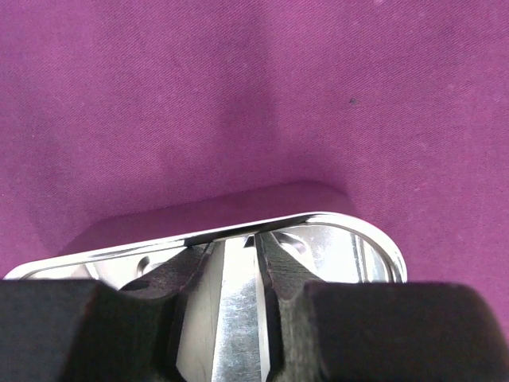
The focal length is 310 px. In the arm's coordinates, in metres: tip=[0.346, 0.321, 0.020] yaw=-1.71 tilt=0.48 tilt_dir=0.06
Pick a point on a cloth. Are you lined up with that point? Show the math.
Cloth: pixel (141, 105)
Where the gripper would land: (239, 228)
Gap right in the image ~ -0.039 m
Gap up in the image ~ 0.057 m
Image right, in the arm's axes = (cos(yaw), sin(yaw)) = (cos(-1.71), sin(-1.71)) = (-0.139, -0.990)
Image up, in the arm's axes = (-sin(yaw), cos(yaw)) = (0.990, -0.139)
Move = gap right * image right + gap up * image up = -0.039 * (-0.139, -0.990) + 0.057 * (0.990, -0.139) = (0.062, 0.031) m
Goal = tip + move = (0.346, 0.321) + (0.062, 0.031) = (0.408, 0.352) m
Length of the move = sqrt(0.062**2 + 0.031**2) = 0.069 m
Lined up (within 0.02 m)? 0.069 >= 0.02, so no
